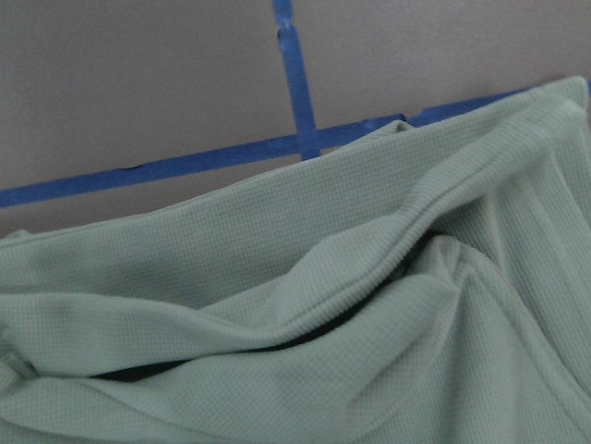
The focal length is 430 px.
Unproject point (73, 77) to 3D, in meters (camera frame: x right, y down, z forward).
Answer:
(-0.119, -0.077, 0.228)

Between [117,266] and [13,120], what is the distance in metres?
0.105

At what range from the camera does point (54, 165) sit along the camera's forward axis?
0.228 m

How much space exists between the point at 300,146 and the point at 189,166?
2.29 inches

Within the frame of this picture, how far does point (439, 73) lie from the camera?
0.206 metres

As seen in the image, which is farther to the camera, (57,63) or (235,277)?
(57,63)

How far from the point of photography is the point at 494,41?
0.203 m

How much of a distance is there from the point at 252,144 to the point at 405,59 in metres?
0.086

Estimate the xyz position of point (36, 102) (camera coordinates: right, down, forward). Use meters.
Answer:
(-0.141, -0.064, 0.230)

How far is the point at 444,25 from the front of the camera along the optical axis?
20.6 centimetres

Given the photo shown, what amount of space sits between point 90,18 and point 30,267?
13.4 centimetres

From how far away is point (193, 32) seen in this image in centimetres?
22.1

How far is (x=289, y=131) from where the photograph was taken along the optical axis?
0.215m

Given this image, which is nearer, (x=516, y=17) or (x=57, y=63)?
(x=516, y=17)

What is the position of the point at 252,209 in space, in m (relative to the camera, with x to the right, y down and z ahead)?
(-0.021, -0.005, 0.203)

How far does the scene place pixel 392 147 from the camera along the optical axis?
0.200m

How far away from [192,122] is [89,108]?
0.189 feet

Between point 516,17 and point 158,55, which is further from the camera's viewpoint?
point 158,55

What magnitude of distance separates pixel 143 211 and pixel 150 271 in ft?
0.113

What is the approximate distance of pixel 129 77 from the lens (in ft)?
0.735

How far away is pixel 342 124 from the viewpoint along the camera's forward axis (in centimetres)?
21.2
